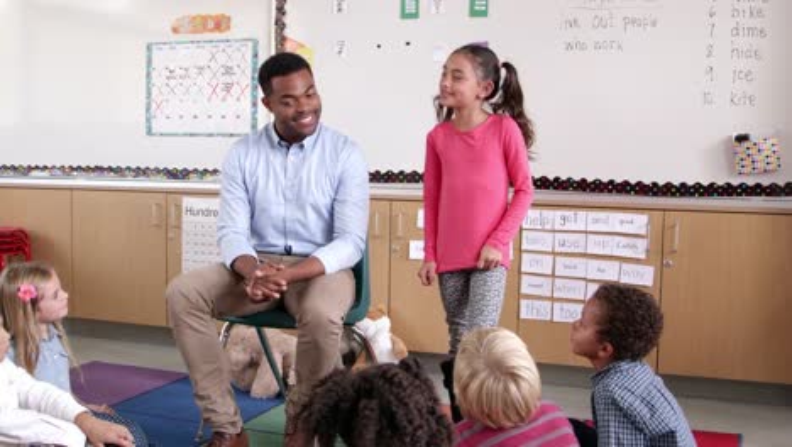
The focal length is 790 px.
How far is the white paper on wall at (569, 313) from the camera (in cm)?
318.8
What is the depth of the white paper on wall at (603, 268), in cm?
315.6
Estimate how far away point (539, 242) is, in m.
3.21
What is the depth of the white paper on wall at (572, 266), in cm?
319.3
